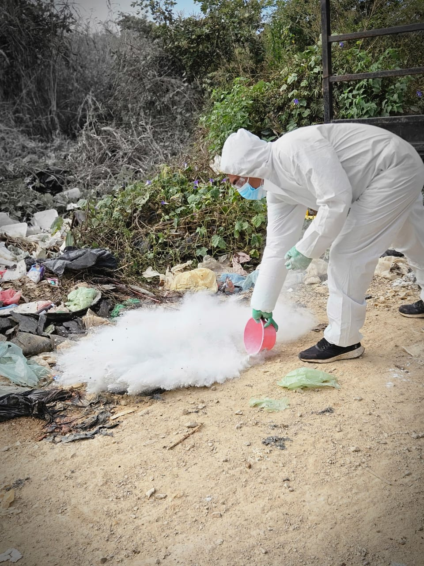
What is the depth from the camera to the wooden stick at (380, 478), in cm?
192.3
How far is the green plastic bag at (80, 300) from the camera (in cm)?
387.3
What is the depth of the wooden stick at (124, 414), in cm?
254.9
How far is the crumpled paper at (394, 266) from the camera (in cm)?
417.6
